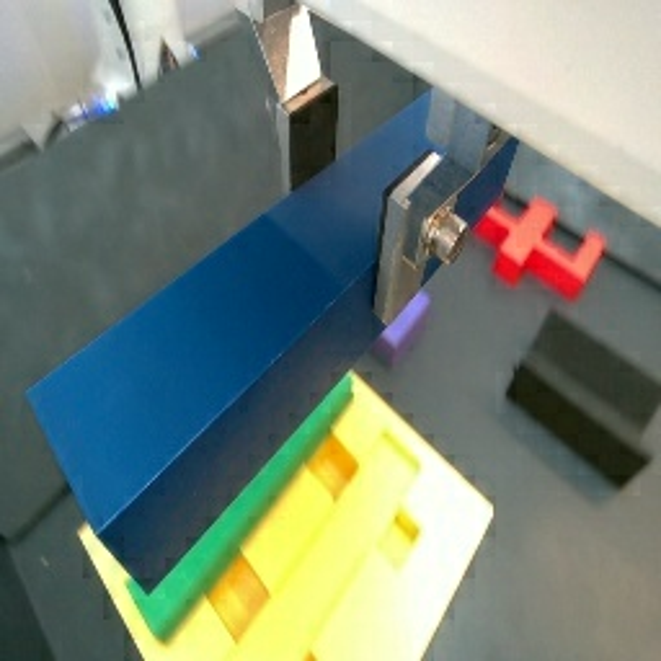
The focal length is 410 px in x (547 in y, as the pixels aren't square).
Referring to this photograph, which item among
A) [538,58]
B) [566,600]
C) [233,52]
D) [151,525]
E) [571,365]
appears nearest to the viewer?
[538,58]

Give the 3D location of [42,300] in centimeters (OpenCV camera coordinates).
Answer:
(-25.9, -2.3, 37.0)

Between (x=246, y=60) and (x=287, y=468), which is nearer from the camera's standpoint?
(x=287, y=468)

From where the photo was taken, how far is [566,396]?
37.2 cm

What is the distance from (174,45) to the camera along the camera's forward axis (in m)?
0.544

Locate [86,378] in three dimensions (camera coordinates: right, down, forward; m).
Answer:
(-0.065, 0.009, 0.111)

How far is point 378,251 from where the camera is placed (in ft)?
0.450

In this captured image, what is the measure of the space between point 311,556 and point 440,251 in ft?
0.800

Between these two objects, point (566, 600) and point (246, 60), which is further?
point (246, 60)

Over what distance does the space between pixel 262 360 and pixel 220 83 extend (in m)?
0.423

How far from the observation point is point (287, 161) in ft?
0.490

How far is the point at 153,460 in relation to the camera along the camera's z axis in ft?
0.330

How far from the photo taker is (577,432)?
0.382 meters

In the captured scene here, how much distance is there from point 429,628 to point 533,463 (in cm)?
18.3

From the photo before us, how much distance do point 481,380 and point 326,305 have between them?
35.7cm

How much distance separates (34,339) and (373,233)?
35.9cm

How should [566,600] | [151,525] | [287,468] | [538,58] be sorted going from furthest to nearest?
[566,600] → [287,468] → [151,525] → [538,58]

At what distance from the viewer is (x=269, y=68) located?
13.4 centimetres

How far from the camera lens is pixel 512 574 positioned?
0.345 m

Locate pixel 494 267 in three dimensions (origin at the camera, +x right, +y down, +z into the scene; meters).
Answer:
(0.218, -0.063, 0.510)

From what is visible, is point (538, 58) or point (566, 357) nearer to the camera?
point (538, 58)

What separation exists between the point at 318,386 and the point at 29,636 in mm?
321

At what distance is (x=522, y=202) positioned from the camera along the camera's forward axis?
56.9 cm
